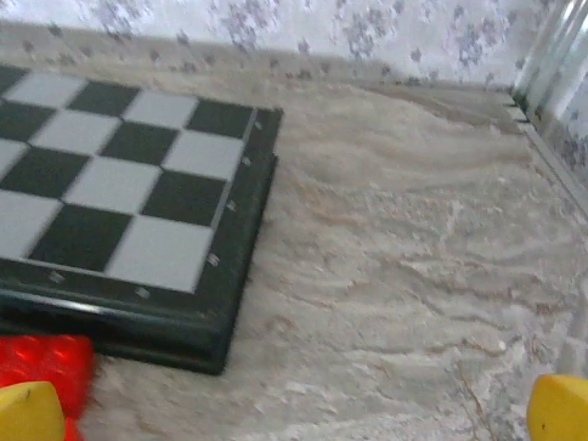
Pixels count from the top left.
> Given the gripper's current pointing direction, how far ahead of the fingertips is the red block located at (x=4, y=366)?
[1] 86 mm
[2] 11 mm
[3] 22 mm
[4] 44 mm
[1] 86 mm
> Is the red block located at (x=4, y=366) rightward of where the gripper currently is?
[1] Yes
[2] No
[2] No
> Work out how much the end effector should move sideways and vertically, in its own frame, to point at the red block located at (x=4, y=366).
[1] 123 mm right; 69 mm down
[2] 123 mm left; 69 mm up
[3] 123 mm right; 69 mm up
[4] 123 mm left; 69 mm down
[4] 123 mm left; 69 mm down
